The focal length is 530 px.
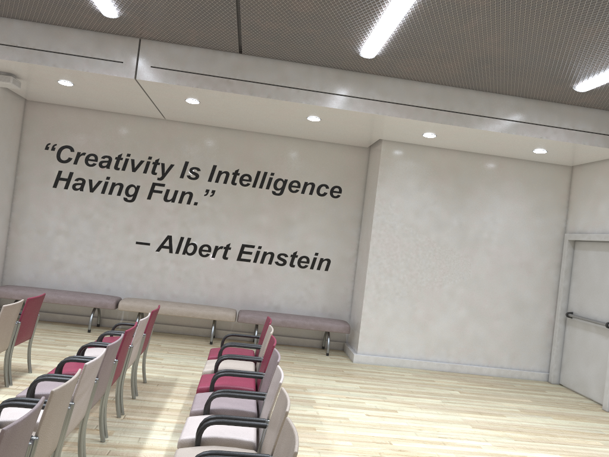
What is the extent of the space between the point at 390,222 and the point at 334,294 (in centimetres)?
167

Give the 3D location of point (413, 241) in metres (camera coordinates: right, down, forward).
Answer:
(1.72, 0.19, 8.34)

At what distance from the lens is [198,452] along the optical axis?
3.13 m

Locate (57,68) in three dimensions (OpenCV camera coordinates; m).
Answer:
(-2.96, -1.93, 6.33)

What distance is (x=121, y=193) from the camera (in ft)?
28.6

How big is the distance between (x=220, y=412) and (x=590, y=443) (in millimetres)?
4228

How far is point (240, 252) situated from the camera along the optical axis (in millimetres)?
8903

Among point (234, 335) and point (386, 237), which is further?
point (386, 237)

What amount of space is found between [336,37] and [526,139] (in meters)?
3.13

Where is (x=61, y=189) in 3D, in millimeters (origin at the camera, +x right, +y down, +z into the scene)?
(-3966, -644, 8609)

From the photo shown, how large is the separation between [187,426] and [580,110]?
6.33 metres

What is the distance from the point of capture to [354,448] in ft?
15.6

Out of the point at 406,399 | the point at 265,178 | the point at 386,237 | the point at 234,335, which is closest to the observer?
the point at 234,335

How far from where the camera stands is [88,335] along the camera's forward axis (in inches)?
309

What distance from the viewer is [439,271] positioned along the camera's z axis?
8383 mm

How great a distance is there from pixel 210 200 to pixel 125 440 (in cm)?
503

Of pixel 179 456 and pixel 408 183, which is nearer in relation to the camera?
pixel 179 456

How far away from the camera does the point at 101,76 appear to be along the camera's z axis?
6475 millimetres

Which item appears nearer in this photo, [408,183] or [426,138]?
[426,138]

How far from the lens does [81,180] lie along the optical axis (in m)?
8.64

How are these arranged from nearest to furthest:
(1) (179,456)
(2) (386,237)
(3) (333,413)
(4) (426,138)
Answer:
(1) (179,456)
(3) (333,413)
(4) (426,138)
(2) (386,237)

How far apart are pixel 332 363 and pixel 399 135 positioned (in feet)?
11.6

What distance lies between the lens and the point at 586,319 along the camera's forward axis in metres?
7.79
